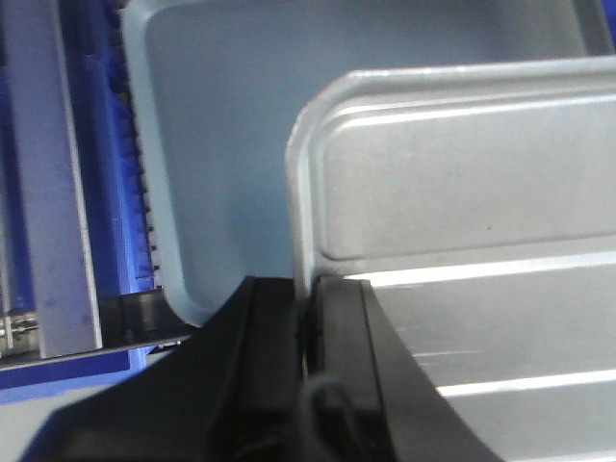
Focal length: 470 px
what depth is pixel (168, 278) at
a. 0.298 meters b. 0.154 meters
a

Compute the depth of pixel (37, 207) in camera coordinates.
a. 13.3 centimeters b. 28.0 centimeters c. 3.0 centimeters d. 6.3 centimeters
b

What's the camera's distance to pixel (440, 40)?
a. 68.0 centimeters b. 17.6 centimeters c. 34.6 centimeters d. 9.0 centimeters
c

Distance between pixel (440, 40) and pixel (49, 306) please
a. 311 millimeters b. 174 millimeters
a

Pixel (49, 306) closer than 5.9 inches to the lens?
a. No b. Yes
a

